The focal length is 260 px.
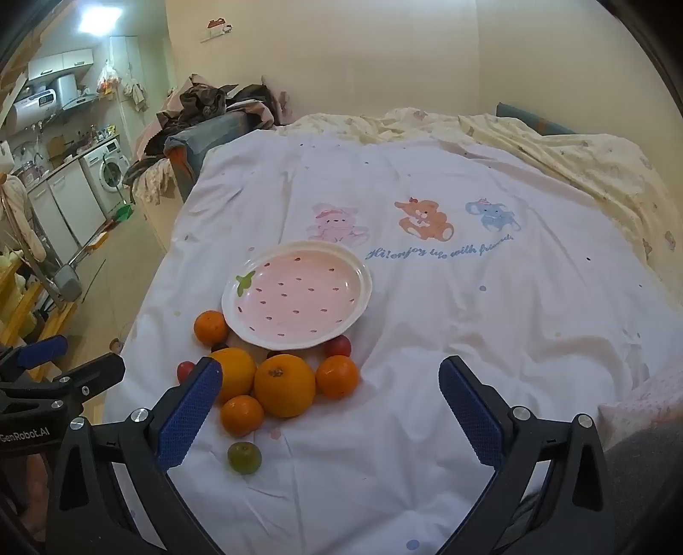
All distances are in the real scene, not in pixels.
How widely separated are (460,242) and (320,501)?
1.373 feet

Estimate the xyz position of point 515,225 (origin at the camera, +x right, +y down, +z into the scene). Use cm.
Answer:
(36.0, -11.5, 41.4)

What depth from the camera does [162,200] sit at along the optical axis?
0.818 meters

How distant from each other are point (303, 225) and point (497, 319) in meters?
0.361

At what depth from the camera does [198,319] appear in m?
0.294

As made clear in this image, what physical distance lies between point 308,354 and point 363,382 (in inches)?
2.77

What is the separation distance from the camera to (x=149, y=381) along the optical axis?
9.69 inches

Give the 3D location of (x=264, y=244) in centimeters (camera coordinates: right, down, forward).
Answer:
(-11.7, -6.8, 44.5)

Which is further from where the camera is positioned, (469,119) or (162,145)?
(469,119)

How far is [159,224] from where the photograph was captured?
897 millimetres

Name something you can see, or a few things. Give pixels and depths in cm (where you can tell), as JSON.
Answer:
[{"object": "white sheet", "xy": [448, 341], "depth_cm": 28.1}, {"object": "pink strawberry-pattern plate", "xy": [363, 282], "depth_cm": 34.6}, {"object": "cream blanket", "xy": [576, 158]}]

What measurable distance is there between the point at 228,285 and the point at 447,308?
299mm

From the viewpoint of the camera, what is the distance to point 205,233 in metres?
0.445

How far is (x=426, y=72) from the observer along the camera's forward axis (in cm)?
121.2

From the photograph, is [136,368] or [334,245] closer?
[136,368]

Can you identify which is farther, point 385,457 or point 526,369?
point 526,369

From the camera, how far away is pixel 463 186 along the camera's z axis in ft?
1.810

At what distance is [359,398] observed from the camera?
0.240 m
